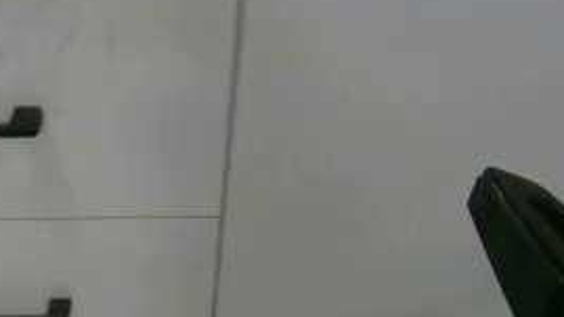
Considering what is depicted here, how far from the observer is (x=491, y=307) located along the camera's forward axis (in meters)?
0.72

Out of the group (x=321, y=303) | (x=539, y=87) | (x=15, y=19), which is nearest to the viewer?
(x=15, y=19)

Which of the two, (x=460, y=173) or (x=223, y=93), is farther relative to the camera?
(x=460, y=173)

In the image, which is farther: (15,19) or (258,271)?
(258,271)

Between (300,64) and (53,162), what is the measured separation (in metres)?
0.20

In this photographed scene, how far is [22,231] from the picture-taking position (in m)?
0.55

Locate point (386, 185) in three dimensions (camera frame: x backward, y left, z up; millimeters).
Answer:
(-580, -82, -24)

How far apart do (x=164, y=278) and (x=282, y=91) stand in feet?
0.70

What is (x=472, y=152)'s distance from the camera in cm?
57.4

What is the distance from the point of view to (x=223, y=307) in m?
0.65

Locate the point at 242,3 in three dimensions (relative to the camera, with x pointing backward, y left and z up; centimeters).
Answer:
(-45.6, 2.7, 9.7)

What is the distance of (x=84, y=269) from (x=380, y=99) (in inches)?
11.28

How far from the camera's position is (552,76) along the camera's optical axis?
536 mm

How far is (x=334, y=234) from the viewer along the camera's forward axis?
60.8 centimetres

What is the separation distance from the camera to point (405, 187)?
1.922 ft

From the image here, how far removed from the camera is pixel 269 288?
64.2 centimetres

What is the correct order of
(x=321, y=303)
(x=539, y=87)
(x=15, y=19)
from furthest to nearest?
(x=321, y=303), (x=539, y=87), (x=15, y=19)

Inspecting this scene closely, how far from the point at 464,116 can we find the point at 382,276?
0.18 m

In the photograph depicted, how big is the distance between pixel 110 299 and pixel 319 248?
19.7 cm

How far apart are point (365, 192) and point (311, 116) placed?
9.6 cm

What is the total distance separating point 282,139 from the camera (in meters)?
0.53

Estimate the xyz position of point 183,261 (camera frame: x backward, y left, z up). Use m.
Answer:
(-0.600, 0.087, -0.091)
